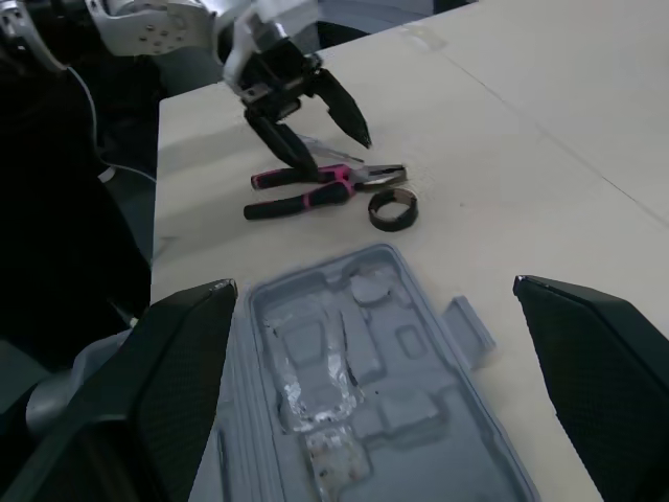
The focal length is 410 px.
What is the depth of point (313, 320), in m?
0.290
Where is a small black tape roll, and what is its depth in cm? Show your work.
Position in the image: (400, 196)
Endpoints: (368, 213), (417, 207)
Apparent size = √((417 − 368)² + (213 − 207)²) = 49 px
True size ≈ 4.1 cm
Depth = focal length × true size / apparent size = 410 × 4.1 / 49 = 34.3 cm
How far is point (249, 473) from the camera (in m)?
0.222
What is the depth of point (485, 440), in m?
0.212
